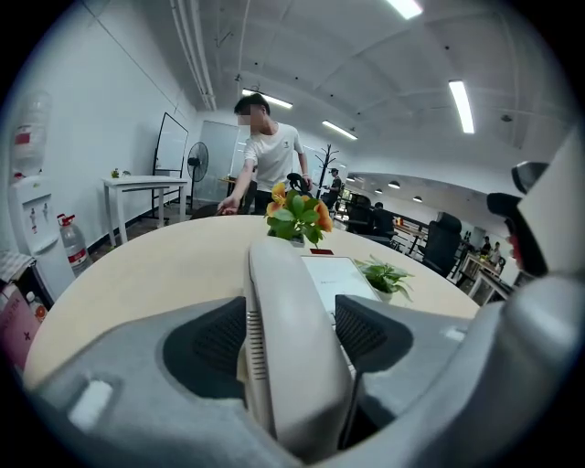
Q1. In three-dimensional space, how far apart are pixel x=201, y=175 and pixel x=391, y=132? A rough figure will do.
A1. 567 centimeters

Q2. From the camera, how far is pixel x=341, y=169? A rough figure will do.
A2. 512 centimeters

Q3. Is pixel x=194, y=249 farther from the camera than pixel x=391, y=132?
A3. no

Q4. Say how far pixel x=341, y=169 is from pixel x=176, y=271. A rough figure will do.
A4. 596 centimeters

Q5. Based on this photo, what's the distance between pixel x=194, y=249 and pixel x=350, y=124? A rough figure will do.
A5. 565 centimeters

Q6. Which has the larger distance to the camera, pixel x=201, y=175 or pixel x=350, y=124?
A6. pixel x=350, y=124

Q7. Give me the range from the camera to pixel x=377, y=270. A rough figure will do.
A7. 19 centimeters

